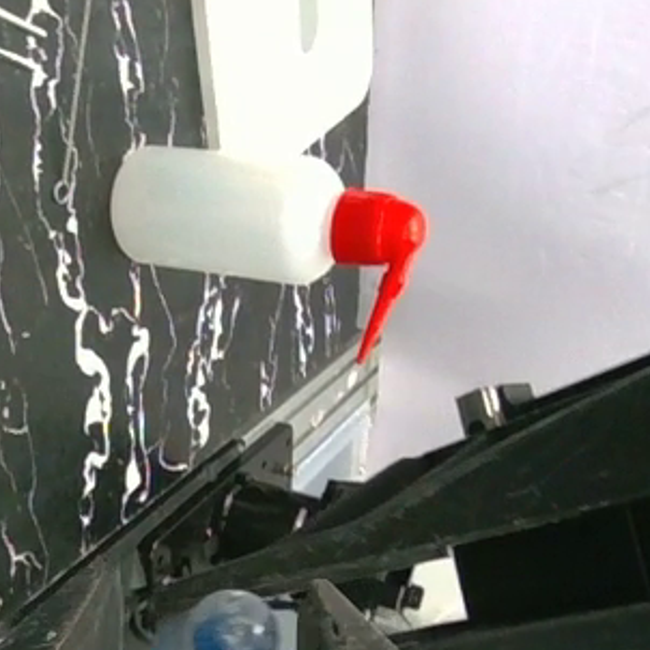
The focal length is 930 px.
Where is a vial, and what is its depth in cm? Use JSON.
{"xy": [216, 644], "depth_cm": 16.5}
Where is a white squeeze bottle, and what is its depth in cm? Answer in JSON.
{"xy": [222, 214], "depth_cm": 43.4}
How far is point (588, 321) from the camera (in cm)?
74.4
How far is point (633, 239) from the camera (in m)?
0.703
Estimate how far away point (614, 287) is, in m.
0.724
